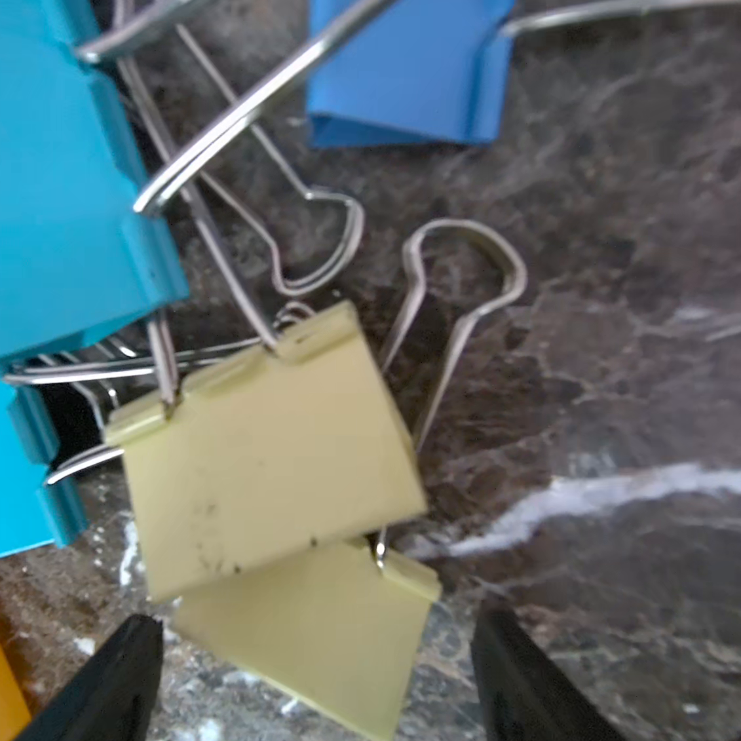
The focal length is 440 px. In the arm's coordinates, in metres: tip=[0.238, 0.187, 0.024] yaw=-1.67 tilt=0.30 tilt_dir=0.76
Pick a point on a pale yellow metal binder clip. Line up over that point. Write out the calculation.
Pale yellow metal binder clip: pixel (317, 621)
Going straight down, the gripper lands at: (312, 640)
Gap right in the image ~ 0.001 m
Gap up in the image ~ 0.006 m
Image right, in the arm's axes = (cos(yaw), sin(yaw)) = (cos(-1.67), sin(-1.67)) = (-0.099, -0.995)
Image up, in the arm's axes = (-sin(yaw), cos(yaw)) = (0.995, -0.099)
Move = gap right * image right + gap up * image up = 0.001 * (-0.099, -0.995) + 0.006 * (0.995, -0.099) = (0.006, -0.002) m
Target = tip + move = (0.238, 0.187) + (0.006, -0.002) = (0.244, 0.185) m
Distance to move = sqrt(0.006**2 + (-0.002)**2) = 0.006 m
Lined up before moving (within 0.02 m)? 0.006 < 0.02, so yes
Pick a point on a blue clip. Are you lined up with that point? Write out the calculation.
Blue clip: pixel (413, 83)
Going straight down, the gripper lands at: (312, 640)
Gap right in the image ~ 0.016 m
Gap up in the image ~ 0.096 m
Image right, in the arm's axes = (cos(yaw), sin(yaw)) = (cos(-1.67), sin(-1.67)) = (-0.099, -0.995)
Image up, in the arm's axes = (-sin(yaw), cos(yaw)) = (0.995, -0.099)
Move = gap right * image right + gap up * image up = 0.016 * (-0.099, -0.995) + 0.096 * (0.995, -0.099) = (0.094, -0.025) m
Target = tip + move = (0.238, 0.187) + (0.094, -0.025) = (0.332, 0.162) m
Distance to move = sqrt(0.094**2 + (-0.025)**2) = 0.097 m
Lined up (within 0.02 m)? 0.097 >= 0.02, so no
